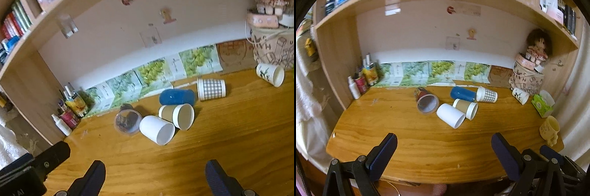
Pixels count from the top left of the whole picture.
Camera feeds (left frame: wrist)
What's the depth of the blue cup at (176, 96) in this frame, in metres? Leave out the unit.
0.45
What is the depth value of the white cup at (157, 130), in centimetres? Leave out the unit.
38
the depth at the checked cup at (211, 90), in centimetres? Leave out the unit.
42
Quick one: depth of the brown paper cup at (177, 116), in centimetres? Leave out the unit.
39
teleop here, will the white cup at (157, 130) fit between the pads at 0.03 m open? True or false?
False.
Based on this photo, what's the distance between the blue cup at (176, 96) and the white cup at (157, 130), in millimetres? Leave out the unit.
129
